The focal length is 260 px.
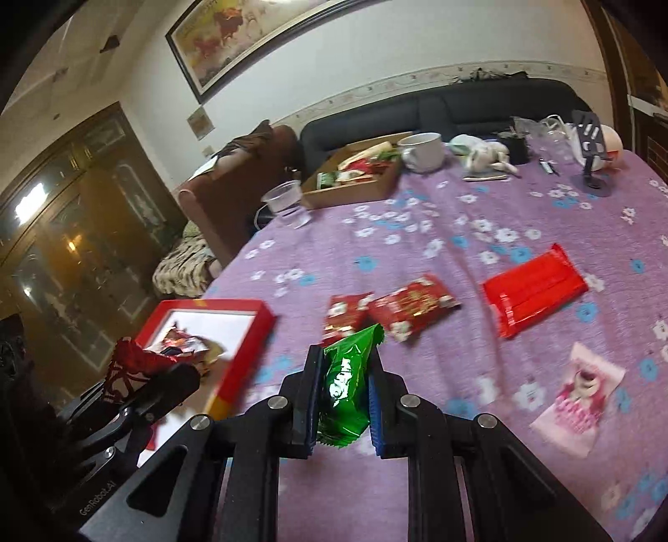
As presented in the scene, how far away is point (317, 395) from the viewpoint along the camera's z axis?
0.09 meters

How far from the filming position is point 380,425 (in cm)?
7.1

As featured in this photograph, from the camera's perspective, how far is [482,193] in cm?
31.8

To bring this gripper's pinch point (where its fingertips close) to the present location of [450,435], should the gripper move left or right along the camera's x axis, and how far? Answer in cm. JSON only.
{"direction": "right", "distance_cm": 3.1}

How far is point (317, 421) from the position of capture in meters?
0.08

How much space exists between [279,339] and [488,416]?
0.778 feet

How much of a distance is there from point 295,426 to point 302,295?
247 millimetres

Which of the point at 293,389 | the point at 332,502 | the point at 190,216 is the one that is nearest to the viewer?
the point at 293,389

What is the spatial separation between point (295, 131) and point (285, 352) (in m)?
1.92

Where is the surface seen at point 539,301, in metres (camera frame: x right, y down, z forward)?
(0.165, 0.012, 0.166)

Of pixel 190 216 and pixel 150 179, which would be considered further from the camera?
pixel 150 179

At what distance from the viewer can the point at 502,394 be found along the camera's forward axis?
0.14 meters

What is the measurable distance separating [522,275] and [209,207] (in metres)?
1.37

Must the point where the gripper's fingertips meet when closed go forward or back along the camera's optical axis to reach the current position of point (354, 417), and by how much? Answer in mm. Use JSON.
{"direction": "back", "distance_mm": 39}

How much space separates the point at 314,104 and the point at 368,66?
47.9 cm

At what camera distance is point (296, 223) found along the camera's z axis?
1.484ft

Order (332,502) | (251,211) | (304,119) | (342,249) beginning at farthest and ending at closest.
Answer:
(304,119), (251,211), (342,249), (332,502)

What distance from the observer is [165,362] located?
0.11 m

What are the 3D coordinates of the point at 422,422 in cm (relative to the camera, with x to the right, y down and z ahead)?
(2.5, 4.1, 6.8)

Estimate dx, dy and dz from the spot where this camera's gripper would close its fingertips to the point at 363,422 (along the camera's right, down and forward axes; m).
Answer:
(0.008, 0.017, -0.039)

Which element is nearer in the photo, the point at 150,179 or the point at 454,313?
the point at 454,313

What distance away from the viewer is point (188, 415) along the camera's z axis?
226 mm

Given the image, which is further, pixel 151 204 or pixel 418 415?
pixel 151 204

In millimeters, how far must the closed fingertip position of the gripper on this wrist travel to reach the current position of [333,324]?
109

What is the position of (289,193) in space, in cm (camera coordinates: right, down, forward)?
(-9.2, -16.8, 43.1)

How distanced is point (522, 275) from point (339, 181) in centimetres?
41.7

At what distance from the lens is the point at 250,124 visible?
173.9cm
